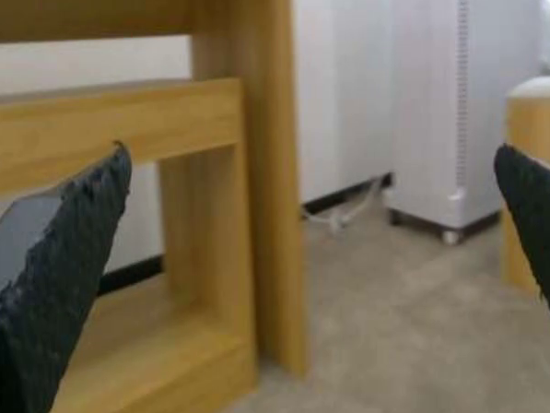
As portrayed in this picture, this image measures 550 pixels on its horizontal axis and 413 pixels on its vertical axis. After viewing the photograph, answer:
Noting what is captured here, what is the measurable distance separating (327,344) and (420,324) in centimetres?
23.3

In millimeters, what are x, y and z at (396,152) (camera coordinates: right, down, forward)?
(437, -147, 1574)

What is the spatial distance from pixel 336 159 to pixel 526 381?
1.120m

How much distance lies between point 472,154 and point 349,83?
0.629 m

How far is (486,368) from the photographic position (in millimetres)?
923

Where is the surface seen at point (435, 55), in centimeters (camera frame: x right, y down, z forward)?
(51.3, -36.2, 138.1)

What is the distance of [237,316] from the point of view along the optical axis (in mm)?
917

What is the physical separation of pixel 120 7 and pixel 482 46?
1083mm

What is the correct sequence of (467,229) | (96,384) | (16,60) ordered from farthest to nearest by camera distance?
(467,229) > (16,60) > (96,384)

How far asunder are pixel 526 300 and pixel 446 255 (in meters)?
0.287

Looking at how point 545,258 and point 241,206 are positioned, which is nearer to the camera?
point 545,258

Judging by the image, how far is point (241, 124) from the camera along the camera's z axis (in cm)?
84.0

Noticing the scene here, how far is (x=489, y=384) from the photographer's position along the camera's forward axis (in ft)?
2.888

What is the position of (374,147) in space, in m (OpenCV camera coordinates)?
(0.460, -0.204, 2.021)

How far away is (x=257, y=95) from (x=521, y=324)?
73.9 centimetres

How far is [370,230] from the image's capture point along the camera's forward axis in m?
1.628

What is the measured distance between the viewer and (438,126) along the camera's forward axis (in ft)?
4.634

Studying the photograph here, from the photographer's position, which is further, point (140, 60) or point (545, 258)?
point (140, 60)

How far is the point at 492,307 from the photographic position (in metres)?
1.124

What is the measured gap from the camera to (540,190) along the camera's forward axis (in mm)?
103

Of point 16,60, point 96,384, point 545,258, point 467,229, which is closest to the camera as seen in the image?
point 545,258

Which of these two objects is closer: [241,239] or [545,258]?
[545,258]

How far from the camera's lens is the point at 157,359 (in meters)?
0.871
